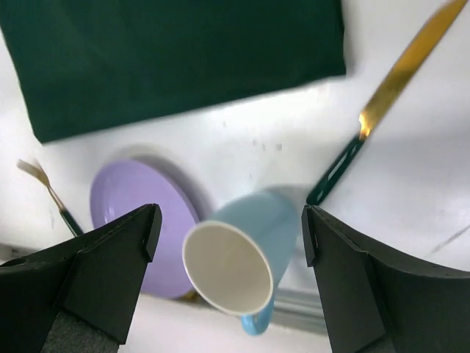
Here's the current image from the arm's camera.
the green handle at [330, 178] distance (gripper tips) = 14 cm.
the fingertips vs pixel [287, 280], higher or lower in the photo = Higher.
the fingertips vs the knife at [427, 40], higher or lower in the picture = Lower.
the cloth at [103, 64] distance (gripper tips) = 30 cm.
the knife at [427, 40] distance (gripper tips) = 19 cm.
